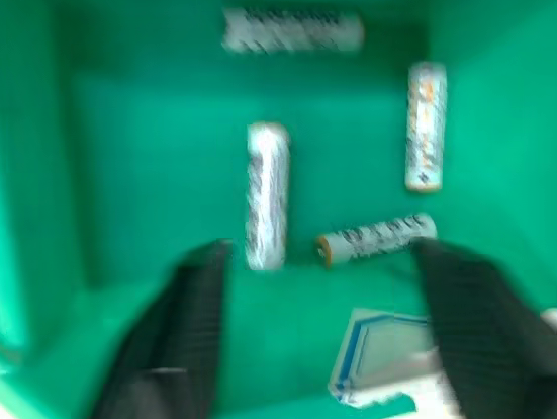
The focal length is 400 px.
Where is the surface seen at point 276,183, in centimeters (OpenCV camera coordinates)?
(-0.1, -1.0, 15.8)

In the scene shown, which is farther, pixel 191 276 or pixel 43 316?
pixel 43 316

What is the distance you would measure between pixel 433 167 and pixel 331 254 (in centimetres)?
6.4

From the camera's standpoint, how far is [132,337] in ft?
0.212

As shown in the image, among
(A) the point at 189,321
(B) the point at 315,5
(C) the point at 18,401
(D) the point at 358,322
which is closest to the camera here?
(A) the point at 189,321

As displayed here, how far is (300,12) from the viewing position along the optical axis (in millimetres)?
161

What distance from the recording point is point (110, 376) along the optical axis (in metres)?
0.062

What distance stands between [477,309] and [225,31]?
13.0 centimetres

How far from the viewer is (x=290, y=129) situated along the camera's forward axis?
0.551ft

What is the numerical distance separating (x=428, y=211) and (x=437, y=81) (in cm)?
6.1

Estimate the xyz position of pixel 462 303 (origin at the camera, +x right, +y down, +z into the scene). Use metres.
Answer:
(0.035, 0.018, 0.077)

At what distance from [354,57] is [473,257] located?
0.398 feet

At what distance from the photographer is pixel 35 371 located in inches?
3.71

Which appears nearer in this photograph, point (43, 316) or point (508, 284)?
point (508, 284)

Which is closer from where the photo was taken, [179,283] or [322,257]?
[179,283]

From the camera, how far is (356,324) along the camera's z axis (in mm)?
118

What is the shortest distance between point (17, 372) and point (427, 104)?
178 millimetres

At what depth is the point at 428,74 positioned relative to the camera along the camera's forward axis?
0.178 metres

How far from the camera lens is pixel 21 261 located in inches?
3.87

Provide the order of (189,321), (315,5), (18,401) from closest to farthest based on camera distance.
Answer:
(189,321) → (18,401) → (315,5)

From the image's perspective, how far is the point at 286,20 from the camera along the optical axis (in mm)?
160

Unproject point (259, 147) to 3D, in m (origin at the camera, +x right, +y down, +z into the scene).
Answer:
(-0.007, -0.024, 0.154)
